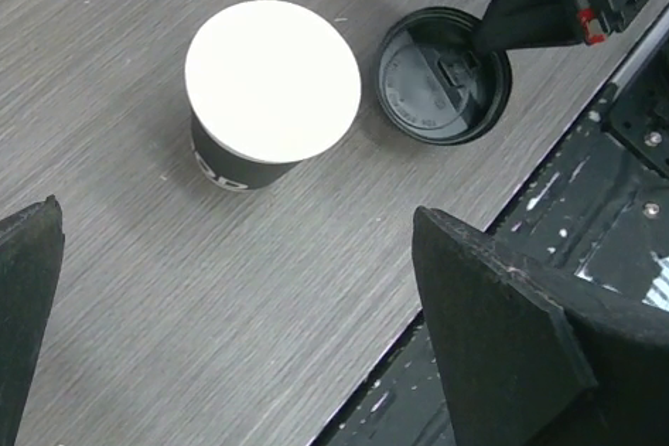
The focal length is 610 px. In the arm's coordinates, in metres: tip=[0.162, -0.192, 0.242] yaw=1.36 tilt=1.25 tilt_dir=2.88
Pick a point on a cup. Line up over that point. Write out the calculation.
Cup: at (273, 82)
Where the gripper would land: (175, 315)
Offset right in the image ≈ 0.037 m
Offset up in the image ≈ 0.101 m
Image right, in the arm's axes = (cos(yaw), sin(yaw)) = (cos(1.36), sin(1.36)) = (0.209, 0.978)
Image up, in the arm's axes = (-sin(yaw), cos(yaw)) = (-0.978, 0.209)
Move = offset right · image right + offset up · image up = 0.037 · (0.209, 0.978) + 0.101 · (-0.978, 0.209) = (-0.091, 0.057) m
Goal = tip + move = (0.162, -0.192) + (-0.091, 0.057) = (0.071, -0.135) m
Length of the move = √((-0.091)² + 0.057²) = 0.107 m
Lined up before the move (within 0.02 m)? 0.107 ≥ 0.02, so no
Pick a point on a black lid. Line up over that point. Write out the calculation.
Black lid: at (443, 85)
Where the gripper would land: (175, 315)
Offset right in the image ≈ 0.167 m
Offset up in the image ≈ 0.146 m
Image right, in the arm's axes = (cos(yaw), sin(yaw)) = (cos(1.36), sin(1.36)) = (0.209, 0.978)
Image up, in the arm's axes = (-sin(yaw), cos(yaw)) = (-0.978, 0.209)
Move = offset right · image right + offset up · image up = 0.167 · (0.209, 0.978) + 0.146 · (-0.978, 0.209) = (-0.108, 0.194) m
Goal = tip + move = (0.162, -0.192) + (-0.108, 0.194) = (0.054, 0.002) m
Length of the move = √((-0.108)² + 0.194²) = 0.222 m
Lined up before the move (within 0.02 m)? 0.222 ≥ 0.02, so no
